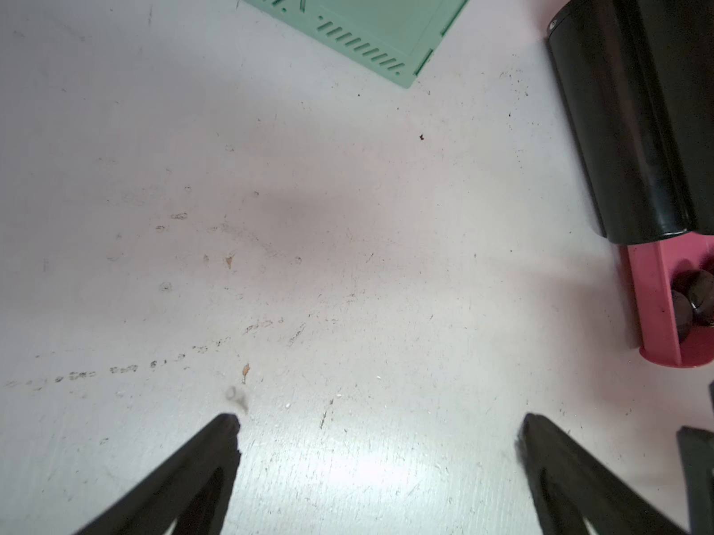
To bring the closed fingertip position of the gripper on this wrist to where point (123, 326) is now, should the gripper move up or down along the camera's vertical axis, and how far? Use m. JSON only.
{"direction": "up", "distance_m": 0.020}

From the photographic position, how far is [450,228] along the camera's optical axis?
22.6cm

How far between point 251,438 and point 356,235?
13.4 cm

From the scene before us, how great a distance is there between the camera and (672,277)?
28.2 centimetres

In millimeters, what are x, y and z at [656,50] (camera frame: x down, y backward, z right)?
(-141, -190, 208)

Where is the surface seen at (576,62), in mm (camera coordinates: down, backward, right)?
(-160, -233, 183)

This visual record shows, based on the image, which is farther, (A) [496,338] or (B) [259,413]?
(A) [496,338]

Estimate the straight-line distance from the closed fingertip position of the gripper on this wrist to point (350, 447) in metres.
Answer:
0.121

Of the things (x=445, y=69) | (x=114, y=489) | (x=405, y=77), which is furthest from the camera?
(x=445, y=69)

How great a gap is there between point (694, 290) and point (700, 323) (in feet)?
0.101

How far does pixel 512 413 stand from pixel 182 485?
0.780ft

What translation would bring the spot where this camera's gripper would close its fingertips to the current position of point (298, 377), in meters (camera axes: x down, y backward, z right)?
(0.016, -0.097, -0.043)

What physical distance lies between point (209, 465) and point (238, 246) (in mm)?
123

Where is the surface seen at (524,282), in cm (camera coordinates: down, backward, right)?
(1.2, -24.1, 14.1)

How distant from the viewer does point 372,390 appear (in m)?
0.205

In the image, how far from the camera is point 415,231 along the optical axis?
218 mm

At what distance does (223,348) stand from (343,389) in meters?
0.078

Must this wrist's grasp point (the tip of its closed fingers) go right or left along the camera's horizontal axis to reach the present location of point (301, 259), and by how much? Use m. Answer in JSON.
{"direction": "left", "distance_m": 0.042}

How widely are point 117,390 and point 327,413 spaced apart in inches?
4.51

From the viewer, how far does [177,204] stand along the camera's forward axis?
18.1 centimetres

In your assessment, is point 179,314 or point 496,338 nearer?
point 179,314

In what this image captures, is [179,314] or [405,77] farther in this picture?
[405,77]

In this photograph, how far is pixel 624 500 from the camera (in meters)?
0.058

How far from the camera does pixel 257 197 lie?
19.2 cm

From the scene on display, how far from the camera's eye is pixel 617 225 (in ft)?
0.800

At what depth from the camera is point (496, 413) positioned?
22.9 centimetres

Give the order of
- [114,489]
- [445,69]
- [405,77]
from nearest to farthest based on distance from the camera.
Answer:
[114,489] < [405,77] < [445,69]
